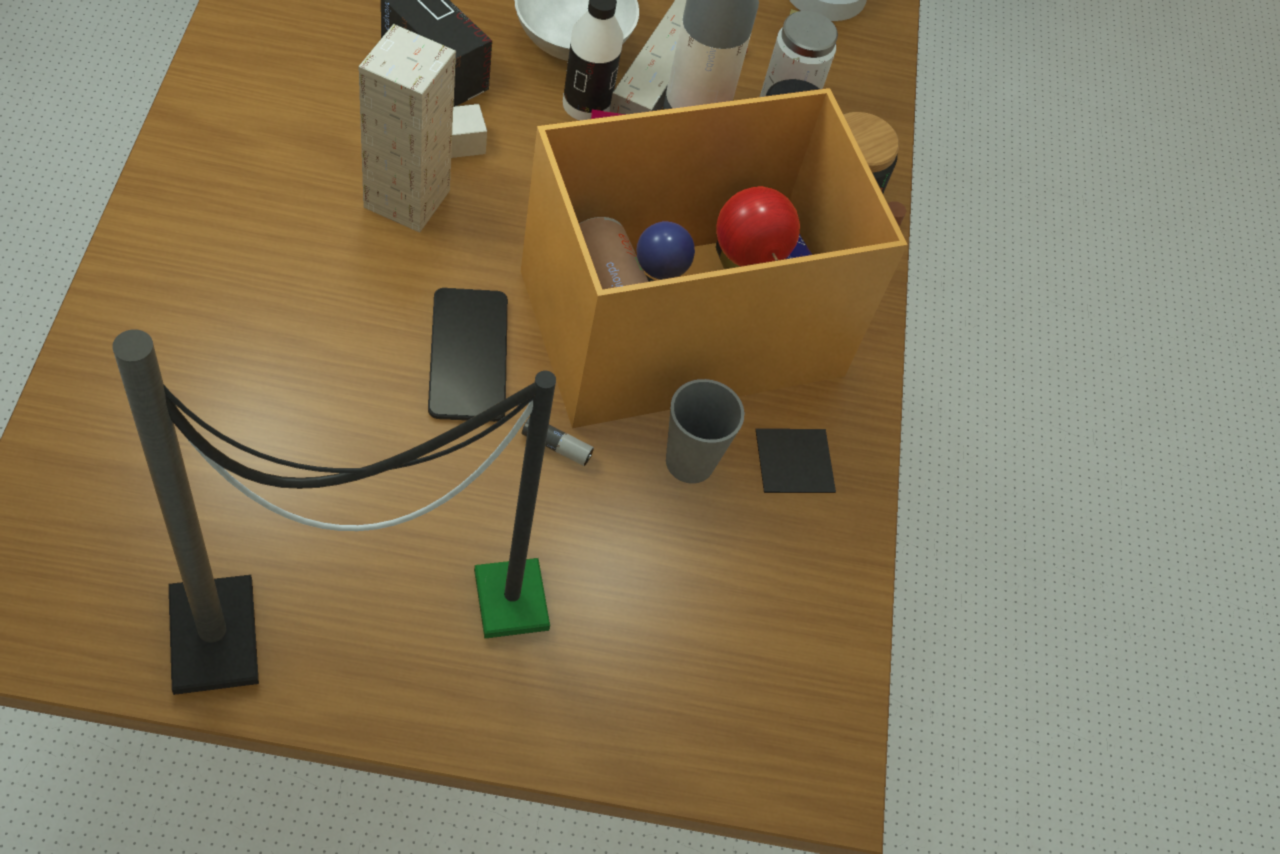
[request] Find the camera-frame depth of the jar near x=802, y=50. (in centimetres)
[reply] 157
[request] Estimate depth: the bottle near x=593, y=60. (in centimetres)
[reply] 155
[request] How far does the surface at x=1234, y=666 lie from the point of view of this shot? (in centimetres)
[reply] 219
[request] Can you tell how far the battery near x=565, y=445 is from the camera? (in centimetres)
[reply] 138
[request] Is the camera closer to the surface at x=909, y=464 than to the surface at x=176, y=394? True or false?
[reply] false
